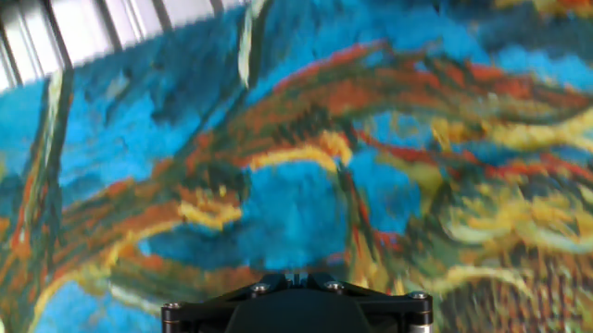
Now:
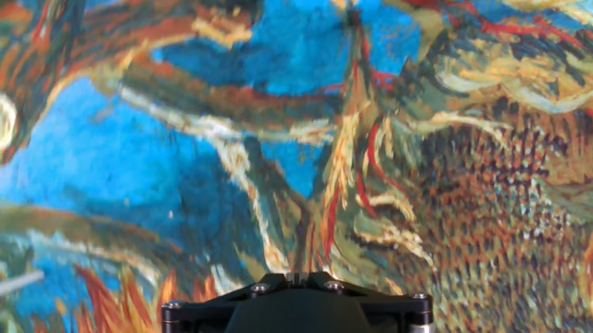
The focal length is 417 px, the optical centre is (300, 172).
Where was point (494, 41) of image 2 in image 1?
[501, 185]
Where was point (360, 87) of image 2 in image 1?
[364, 251]
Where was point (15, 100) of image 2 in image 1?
[1, 313]
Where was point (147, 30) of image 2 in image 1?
[130, 221]
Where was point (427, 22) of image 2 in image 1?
[424, 177]
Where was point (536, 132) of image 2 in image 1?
[562, 275]
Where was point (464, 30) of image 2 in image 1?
[466, 179]
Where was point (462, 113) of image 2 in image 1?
[478, 264]
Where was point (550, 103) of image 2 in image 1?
[572, 241]
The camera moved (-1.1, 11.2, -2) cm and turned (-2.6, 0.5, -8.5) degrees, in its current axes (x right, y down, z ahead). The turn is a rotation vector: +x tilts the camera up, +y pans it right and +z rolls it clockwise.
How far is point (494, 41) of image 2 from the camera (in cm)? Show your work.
Match in image 1: (501, 185)
Lens distortion: small
Without the rotation = (501, 185) rotated by (2.6, -0.5, 8.5) degrees = (493, 195)
Disparity in y = 195 - 41 = 154 px
Pixels from centre = 195 - 172 = 23 px
Depth = (focal length · move down - pixels from centre · move ahead) / disparity = (417 · 11.2 - 23 · (-2)) / 154 = (4670.4 - (-46)) / 154 = 4716.4 / 154 = 30.6 cm
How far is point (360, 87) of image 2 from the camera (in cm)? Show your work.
Match in image 1: (364, 251)
Lens distortion: small
Without the rotation = (364, 251) rotated by (2.6, -0.5, 8.5) degrees = (349, 240)
Disparity in y = 240 - 87 = 153 px
Pixels from centre = 240 - 172 = 68 px
Depth = (focal length · move down - pixels from centre · move ahead) / disparity = (417 · 11.2 - 68 · (-2)) / 153 = (4670.4 - (-136)) / 153 = 4806.4 / 153 = 31.4 cm
